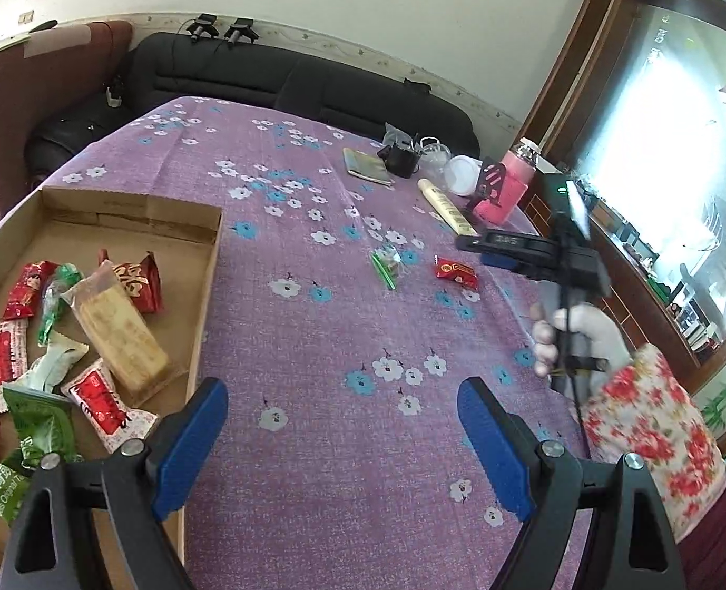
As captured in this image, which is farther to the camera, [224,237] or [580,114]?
[580,114]

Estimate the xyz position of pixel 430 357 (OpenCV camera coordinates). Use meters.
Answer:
(0.060, 0.055, 0.278)

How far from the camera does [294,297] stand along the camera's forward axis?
26.5 centimetres

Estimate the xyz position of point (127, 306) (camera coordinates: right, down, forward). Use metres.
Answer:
(-0.142, 0.007, 0.158)

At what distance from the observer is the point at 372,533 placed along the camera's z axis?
0.501ft

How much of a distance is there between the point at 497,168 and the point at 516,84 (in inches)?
59.77

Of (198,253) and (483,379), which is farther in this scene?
(483,379)

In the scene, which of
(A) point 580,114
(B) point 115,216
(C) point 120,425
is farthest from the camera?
(A) point 580,114

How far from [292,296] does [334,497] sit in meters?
0.160

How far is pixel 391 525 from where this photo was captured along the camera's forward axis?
0.524 ft

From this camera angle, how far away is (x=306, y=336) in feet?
0.792

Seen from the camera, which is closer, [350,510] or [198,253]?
[350,510]

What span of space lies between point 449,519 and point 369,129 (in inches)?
57.45

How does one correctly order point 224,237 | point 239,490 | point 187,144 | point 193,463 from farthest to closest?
point 187,144
point 224,237
point 239,490
point 193,463

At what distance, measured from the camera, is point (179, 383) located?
0.556 ft

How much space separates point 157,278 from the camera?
0.624ft

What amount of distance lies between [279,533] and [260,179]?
0.377 metres

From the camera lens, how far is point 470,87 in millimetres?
1449

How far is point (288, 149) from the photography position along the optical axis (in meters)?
0.483

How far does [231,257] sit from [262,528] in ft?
0.710

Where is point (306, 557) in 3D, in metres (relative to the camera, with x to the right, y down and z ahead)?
(-0.027, 0.140, 0.129)

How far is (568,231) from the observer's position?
9.71 inches

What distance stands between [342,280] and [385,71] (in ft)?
5.083
